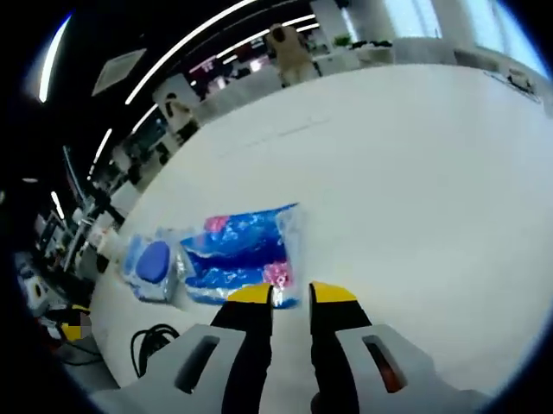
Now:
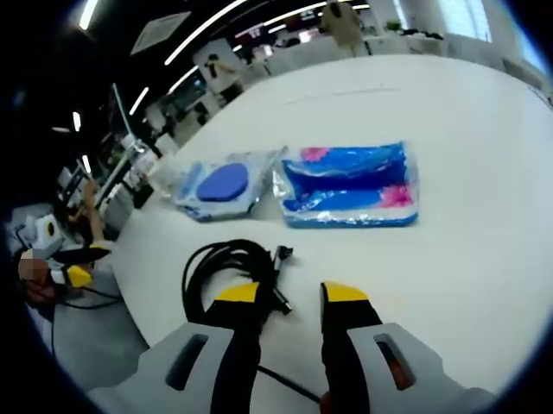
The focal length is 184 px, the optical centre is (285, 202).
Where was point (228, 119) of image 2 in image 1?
[171, 174]
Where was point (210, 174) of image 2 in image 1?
[144, 250]
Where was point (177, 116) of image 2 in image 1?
[142, 157]
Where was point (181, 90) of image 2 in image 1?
[144, 129]
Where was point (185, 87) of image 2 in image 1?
[147, 126]
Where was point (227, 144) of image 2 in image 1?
[163, 210]
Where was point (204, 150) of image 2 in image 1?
[148, 214]
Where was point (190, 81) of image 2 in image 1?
[151, 120]
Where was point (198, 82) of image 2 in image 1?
[159, 120]
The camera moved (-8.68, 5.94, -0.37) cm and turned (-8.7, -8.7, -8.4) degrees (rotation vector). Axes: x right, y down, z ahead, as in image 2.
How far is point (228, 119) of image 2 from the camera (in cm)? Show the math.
In image 1: (171, 174)
Lens distortion: too large to triangulate
Depth by eye ≈ 57.3 cm
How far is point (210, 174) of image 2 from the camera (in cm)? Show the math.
In image 1: (144, 250)
Lens distortion: too large to triangulate
Depth by eye ≈ 29.5 cm
